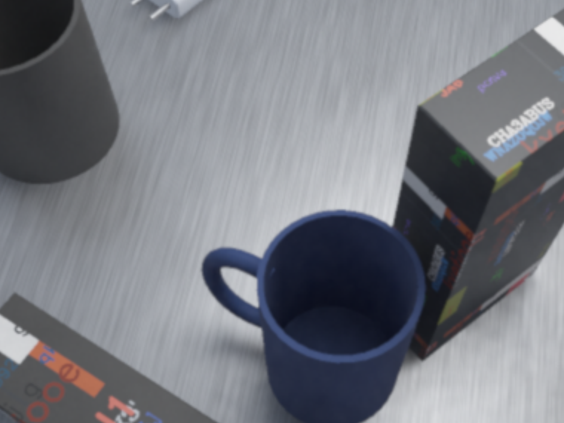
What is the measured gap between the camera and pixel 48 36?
51.1 cm

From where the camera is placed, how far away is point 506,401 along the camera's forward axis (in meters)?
0.42

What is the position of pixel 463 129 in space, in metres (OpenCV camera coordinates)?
(0.065, -0.029, 0.281)

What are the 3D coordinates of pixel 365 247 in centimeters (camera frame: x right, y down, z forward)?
(4.1, 1.7, 37.8)

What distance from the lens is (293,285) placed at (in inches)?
15.98

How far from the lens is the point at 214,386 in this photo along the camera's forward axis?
43.0 centimetres

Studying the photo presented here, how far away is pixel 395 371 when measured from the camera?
37.3 centimetres

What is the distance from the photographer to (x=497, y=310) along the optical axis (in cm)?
44.9

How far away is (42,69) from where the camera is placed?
0.42m

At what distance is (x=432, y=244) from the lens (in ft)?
1.11

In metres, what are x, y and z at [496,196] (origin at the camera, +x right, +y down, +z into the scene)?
(0.078, -0.005, 0.284)

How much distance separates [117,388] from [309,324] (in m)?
0.11

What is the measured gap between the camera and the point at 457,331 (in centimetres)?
43.5
